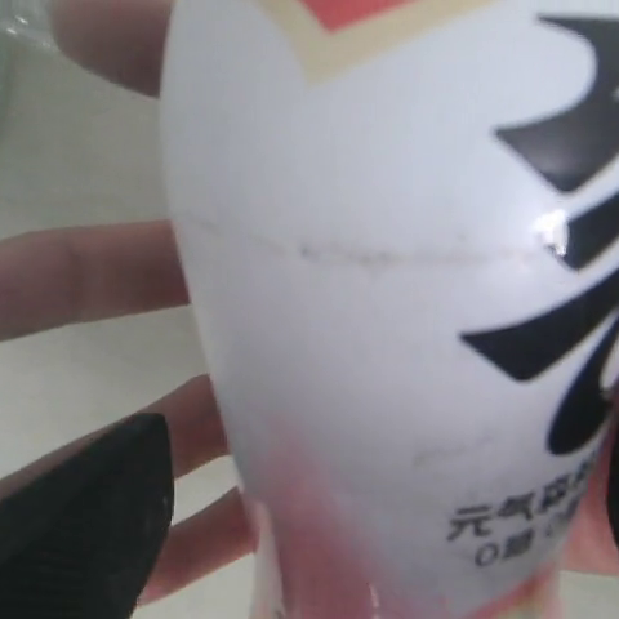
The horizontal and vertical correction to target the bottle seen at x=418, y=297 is 0.0 inches to the right and 1.9 inches up.
